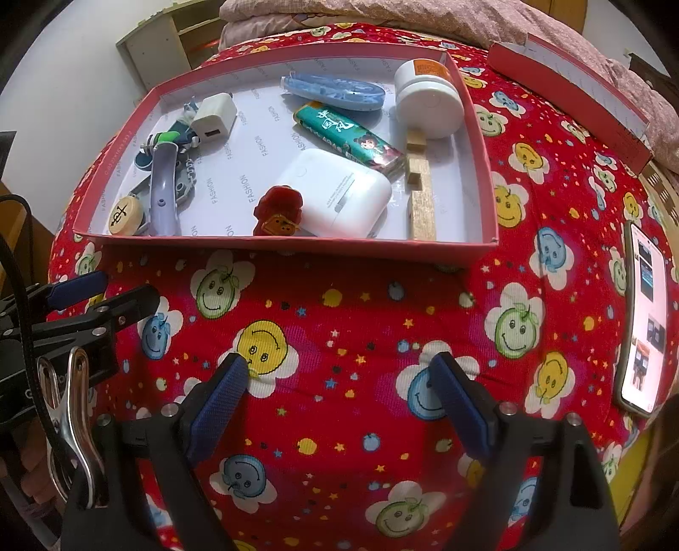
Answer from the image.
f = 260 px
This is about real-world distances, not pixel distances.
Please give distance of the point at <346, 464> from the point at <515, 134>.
Roughly 24.4 cm
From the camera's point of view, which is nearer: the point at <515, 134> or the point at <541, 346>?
The point at <541, 346>
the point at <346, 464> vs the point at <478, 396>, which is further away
The point at <346, 464>
